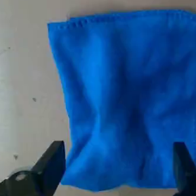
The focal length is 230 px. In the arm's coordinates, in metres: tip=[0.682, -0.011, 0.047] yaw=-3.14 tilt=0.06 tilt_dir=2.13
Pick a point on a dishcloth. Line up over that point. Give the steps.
Dishcloth: pixel (161, 96)
Where the gripper would land: (120, 131)
Offset right in the image ≈ 0.033 m
Offset up in the image ≈ 0.025 m
Image right, in the arm's axes = (cos(yaw), sin(yaw)) = (cos(-3.14), sin(-3.14)) = (-1.000, -0.002)
Image up, in the arm's axes = (-sin(yaw), cos(yaw)) = (0.002, -1.000)
Move = offset right × image right + offset up × image up = 0.033 × (-1.000, -0.002) + 0.025 × (0.002, -1.000) = (-0.033, -0.025) m
Target = tip + move = (0.682, -0.011) + (-0.033, -0.025) = (0.649, -0.036) m
Length of the move = √((-0.033)² + (-0.025)²) = 0.041 m
Already lined up (within 0.02 m)? 0.041 ≥ 0.02, so no
